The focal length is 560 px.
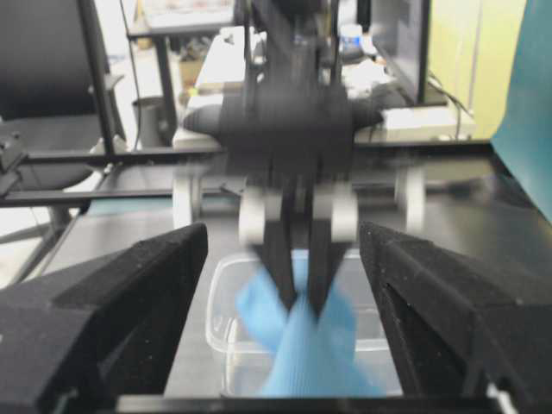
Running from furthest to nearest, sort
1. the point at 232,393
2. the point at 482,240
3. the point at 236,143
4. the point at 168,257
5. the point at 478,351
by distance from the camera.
the point at 482,240, the point at 232,393, the point at 236,143, the point at 168,257, the point at 478,351

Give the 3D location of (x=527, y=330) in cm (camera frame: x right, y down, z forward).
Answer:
(3.6, 1.6, 7.9)

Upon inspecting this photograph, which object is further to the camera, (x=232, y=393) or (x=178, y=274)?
(x=232, y=393)

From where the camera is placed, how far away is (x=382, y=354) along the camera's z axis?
0.469 meters

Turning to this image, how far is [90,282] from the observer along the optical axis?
0.098m

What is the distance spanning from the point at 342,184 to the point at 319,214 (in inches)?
0.91

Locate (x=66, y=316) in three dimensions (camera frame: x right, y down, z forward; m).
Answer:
(-0.031, 0.015, 0.083)

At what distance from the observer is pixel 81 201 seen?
81.5cm

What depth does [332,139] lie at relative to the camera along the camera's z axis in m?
0.287

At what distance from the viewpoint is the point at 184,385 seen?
50.9 centimetres

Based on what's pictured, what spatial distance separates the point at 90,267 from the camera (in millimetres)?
108

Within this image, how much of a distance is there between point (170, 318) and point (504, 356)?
3.03 inches

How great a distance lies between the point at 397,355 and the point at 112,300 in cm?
6.6

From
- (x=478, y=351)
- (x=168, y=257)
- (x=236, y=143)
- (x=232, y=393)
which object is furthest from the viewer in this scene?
(x=232, y=393)

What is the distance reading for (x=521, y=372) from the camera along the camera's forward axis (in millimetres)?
77

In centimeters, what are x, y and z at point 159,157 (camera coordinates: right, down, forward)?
(-18.8, -9.5, 92.7)

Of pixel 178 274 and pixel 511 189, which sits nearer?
pixel 178 274

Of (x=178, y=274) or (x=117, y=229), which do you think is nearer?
(x=178, y=274)

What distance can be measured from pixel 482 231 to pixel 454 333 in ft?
2.195

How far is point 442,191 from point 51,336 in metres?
0.775

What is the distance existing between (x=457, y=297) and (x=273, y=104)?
21.1 centimetres

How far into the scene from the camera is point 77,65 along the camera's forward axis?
165.7cm

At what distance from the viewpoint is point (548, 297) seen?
0.087 meters
